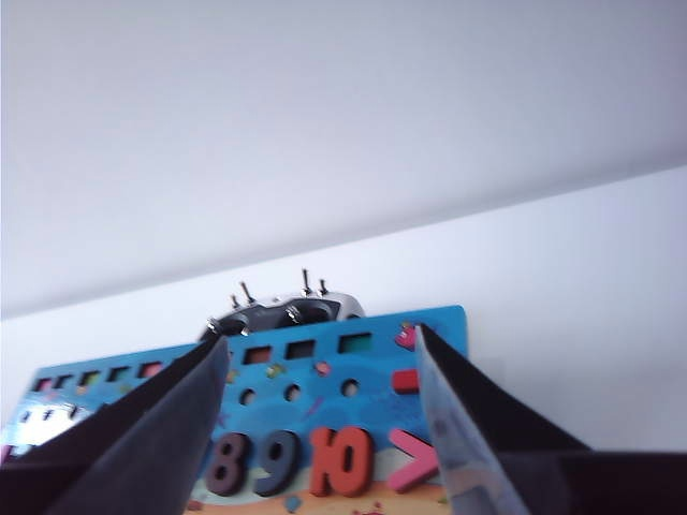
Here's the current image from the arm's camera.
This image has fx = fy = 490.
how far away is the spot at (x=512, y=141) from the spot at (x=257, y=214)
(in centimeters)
Approximately 34.0 centimeters
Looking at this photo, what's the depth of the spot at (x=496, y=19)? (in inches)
Approximately 18.8 inches
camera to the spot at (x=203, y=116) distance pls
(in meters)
Approximately 0.591 meters
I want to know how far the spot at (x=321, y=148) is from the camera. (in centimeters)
Approximately 59.2 centimeters
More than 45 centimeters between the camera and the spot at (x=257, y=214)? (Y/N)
Y
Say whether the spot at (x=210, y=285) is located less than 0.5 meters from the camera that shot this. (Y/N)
N
